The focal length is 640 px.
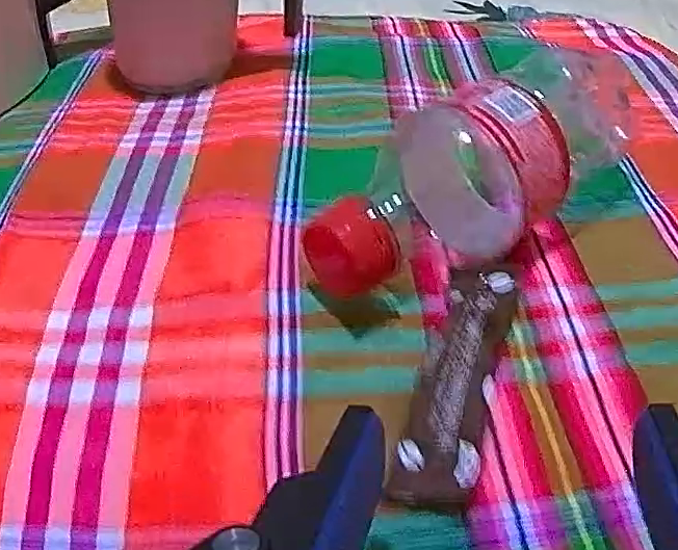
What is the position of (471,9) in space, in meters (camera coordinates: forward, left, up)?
(0.640, -0.132, 0.286)

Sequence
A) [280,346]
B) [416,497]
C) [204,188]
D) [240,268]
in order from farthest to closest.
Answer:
[204,188] → [240,268] → [280,346] → [416,497]

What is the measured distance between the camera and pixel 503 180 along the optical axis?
202 millimetres

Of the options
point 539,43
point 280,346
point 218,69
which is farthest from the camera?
point 539,43

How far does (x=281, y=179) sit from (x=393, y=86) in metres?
0.10

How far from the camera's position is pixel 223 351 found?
20.5 centimetres

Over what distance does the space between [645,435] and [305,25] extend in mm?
358

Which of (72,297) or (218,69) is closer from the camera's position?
(72,297)

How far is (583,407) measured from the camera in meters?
0.18

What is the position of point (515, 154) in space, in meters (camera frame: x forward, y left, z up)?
(0.200, -0.056, 0.039)

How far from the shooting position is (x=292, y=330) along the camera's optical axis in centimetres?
21.0

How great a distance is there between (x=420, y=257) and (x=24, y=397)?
14.9 cm

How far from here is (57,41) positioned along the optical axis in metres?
0.40

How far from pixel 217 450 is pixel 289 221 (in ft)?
0.34

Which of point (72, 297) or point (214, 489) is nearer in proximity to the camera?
point (214, 489)

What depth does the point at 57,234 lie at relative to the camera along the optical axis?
0.25 m

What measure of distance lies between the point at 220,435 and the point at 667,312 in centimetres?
15.9

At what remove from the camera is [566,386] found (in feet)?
0.62

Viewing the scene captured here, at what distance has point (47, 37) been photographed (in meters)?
0.36

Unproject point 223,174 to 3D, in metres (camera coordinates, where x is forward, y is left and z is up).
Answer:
(0.275, 0.052, 0.043)

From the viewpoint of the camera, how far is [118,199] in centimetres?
26.5

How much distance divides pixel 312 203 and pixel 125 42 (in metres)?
0.16

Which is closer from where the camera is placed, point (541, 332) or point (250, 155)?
point (541, 332)
